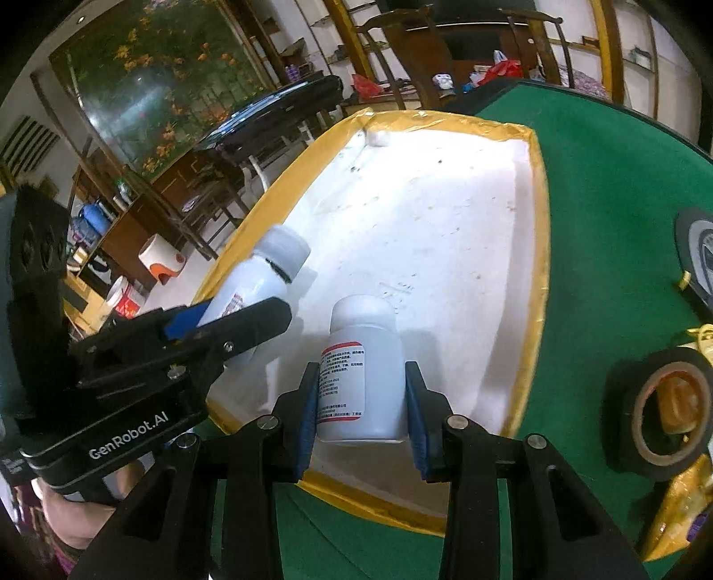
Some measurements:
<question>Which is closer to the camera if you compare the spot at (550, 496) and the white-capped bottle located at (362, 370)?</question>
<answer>The spot at (550, 496).</answer>
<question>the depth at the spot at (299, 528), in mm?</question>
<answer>103 mm.</answer>
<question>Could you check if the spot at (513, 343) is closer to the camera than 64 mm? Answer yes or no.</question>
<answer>No.</answer>
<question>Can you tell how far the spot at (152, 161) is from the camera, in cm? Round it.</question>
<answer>165 cm.</answer>
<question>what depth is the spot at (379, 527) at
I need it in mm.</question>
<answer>95 mm.</answer>
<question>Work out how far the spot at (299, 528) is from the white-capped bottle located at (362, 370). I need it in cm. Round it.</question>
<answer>9 cm.</answer>
